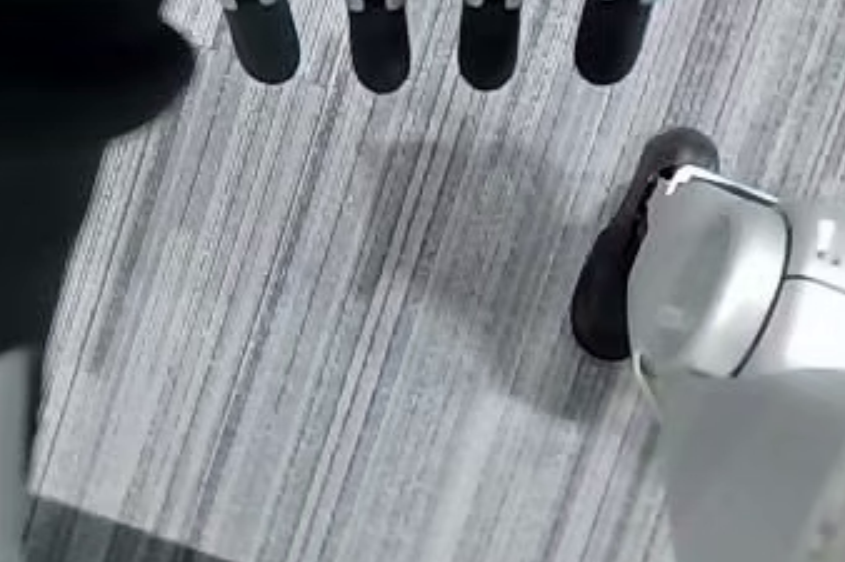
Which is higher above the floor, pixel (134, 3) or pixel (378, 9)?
It's pixel (134, 3).
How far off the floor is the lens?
The camera is at 56.7 centimetres.
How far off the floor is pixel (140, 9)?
Its height is 50.4 centimetres.
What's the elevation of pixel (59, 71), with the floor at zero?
Its height is 50.8 centimetres.
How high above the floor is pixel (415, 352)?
Its height is 0.0 centimetres.
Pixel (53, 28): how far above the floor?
Its height is 50.8 centimetres.
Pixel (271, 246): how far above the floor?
It's 0.0 centimetres up.
